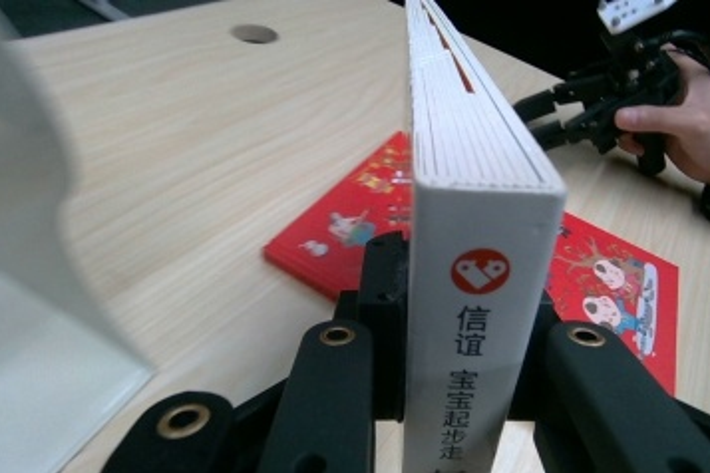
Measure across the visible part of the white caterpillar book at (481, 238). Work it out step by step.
Physical size ≈ 1.8 cm
Edge pixels: (410, 238), (553, 239)
Apparent size = √((553 − 410)² + (239 − 238)²) = 143 px
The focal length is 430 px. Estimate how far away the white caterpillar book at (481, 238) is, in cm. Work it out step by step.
Depth = focal length × physical size / apparent size = 430 × 1.8 / 143 = 5.4 cm
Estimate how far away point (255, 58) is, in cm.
42.7
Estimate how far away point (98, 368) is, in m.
0.20
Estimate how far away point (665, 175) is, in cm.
43.5
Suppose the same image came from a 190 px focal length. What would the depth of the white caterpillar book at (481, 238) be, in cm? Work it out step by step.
Depth = focal length × physical size / apparent size = 190 × 1.8 / 143 = 2.4 cm
